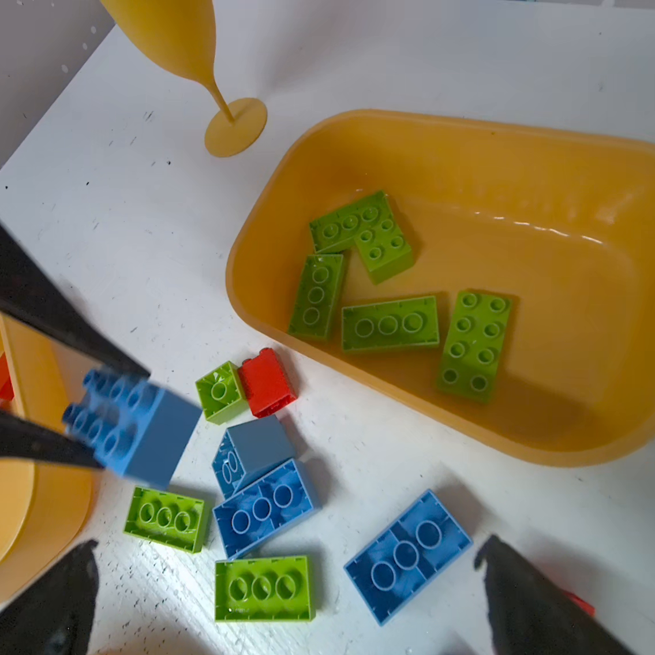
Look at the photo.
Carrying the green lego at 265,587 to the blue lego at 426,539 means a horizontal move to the right in the frame.
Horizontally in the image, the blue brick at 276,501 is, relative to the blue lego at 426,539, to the left.
